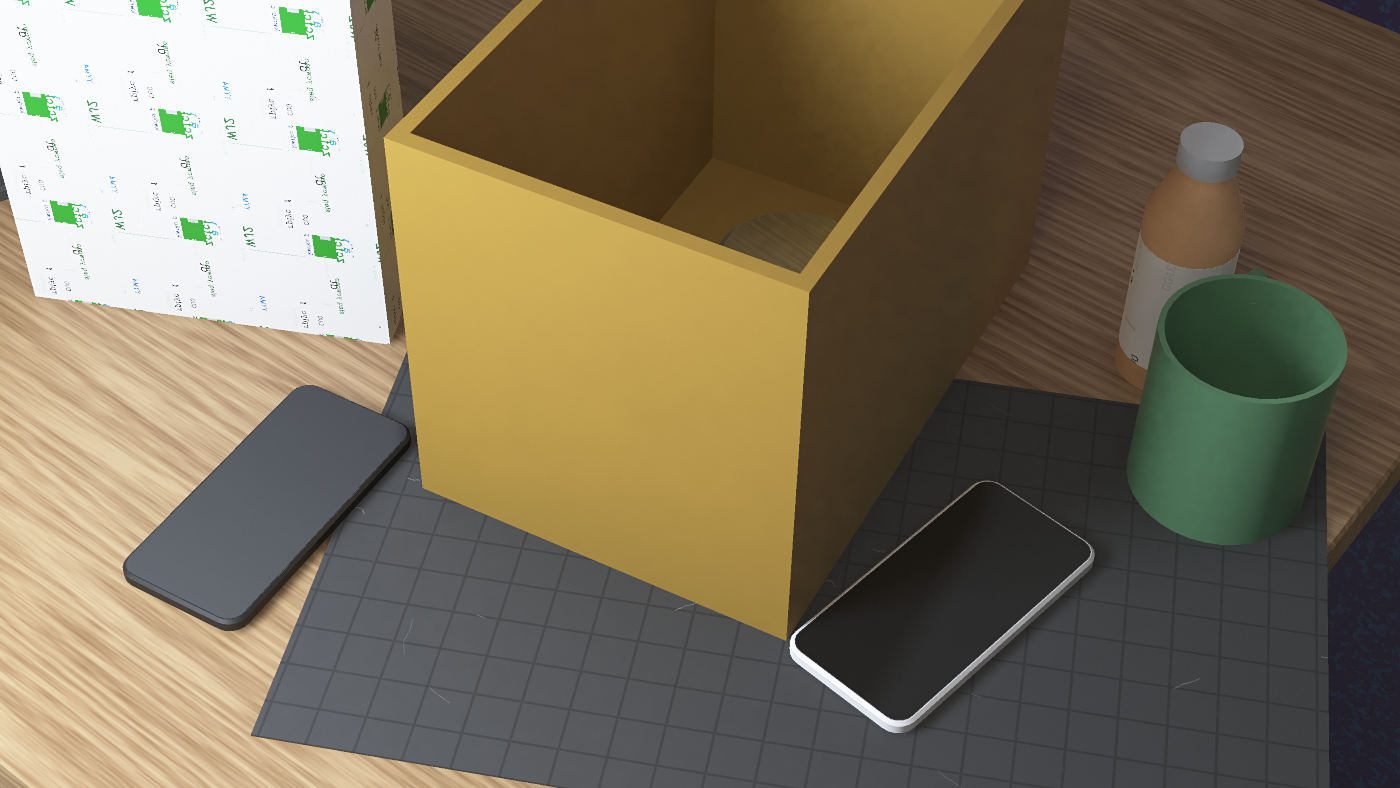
How far apart are the phone at (x=267, y=507) and the spot at pixel (x=365, y=71) in real space, point to point? roughly 21.5 cm
how far apart the mug at (x=1223, y=439) and the bottle at (x=1182, y=236) roughly 10.9 cm
depth of the mug at (x=1223, y=439) roughly 102.9 cm
Work out whether the spot at pixel (x=1259, y=219) or the phone at (x=267, y=507) is the more distant one. the spot at pixel (x=1259, y=219)
depth from camera for the bottle at (x=1182, y=236) roughly 107.8 cm
Tell me the distance from the viewpoint to the spot at pixel (x=585, y=235). roughly 91.9 cm
